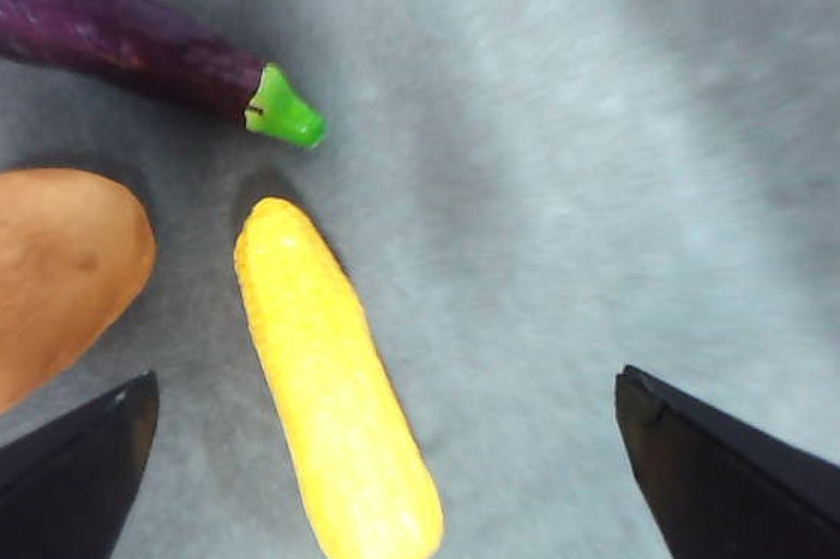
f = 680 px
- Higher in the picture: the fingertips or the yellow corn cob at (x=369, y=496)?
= The fingertips.
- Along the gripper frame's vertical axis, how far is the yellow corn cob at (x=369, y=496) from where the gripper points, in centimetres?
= 7.3 down
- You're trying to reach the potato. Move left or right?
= left
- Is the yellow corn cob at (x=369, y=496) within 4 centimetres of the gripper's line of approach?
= No.
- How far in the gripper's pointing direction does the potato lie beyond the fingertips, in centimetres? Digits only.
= 6.4
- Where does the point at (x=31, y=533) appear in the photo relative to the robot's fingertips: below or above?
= Below.
